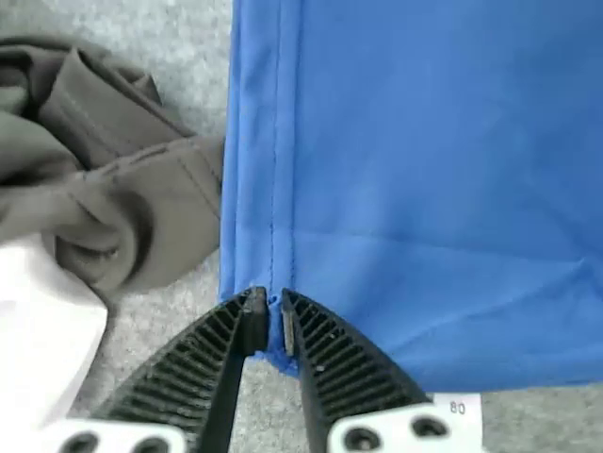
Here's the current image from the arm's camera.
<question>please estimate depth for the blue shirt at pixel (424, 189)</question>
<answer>15.0 cm</answer>
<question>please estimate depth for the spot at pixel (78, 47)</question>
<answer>14.6 cm</answer>
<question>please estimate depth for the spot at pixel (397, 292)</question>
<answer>15.3 cm</answer>
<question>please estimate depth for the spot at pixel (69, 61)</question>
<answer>14.5 cm</answer>
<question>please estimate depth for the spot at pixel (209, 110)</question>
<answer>15.0 cm</answer>
